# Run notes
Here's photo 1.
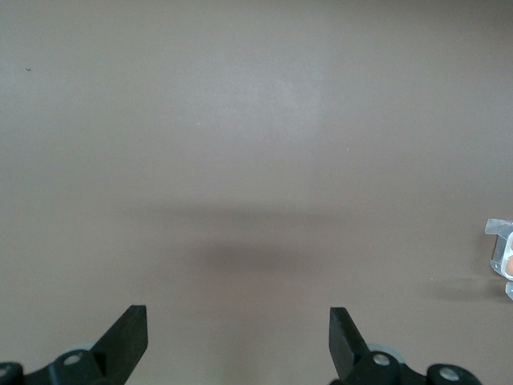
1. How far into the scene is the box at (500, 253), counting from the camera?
Maybe 23.0 in.
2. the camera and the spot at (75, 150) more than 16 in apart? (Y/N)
Y
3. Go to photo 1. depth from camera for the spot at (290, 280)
The spot at (290, 280) sits about 23.9 in away.
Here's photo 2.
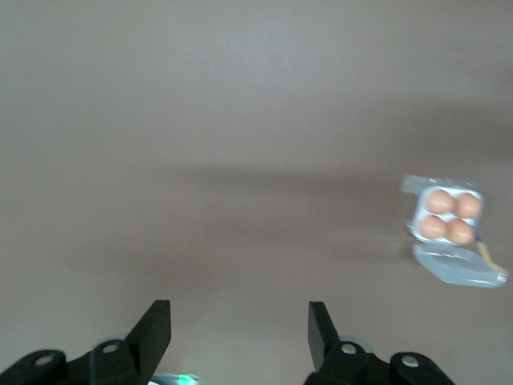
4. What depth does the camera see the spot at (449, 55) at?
About 18.8 in.
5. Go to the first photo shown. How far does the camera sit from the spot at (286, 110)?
About 21.8 in from the camera.
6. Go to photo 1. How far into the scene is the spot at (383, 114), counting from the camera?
Close to 21.9 in.
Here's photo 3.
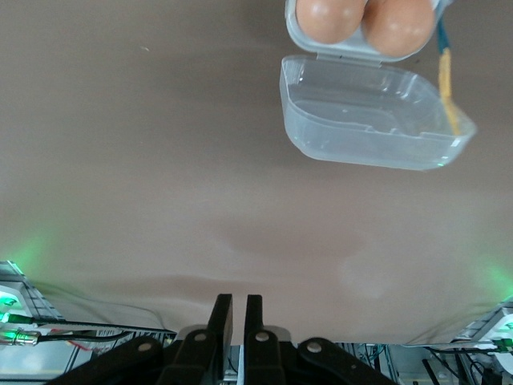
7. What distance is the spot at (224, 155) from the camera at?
12.8 in from the camera.
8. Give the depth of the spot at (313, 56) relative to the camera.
Its depth is about 9.1 in.
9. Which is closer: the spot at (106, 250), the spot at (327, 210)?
The spot at (327, 210) is nearer.
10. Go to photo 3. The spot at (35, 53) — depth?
9.9 in, roughly.
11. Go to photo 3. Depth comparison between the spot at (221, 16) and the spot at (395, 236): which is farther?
The spot at (395, 236) is deeper.
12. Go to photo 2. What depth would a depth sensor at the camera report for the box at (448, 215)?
The box at (448, 215) sits about 20.5 in away.
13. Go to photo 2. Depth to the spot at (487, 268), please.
Roughly 19.2 in from the viewpoint.
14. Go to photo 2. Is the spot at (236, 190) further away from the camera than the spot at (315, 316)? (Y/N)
Y
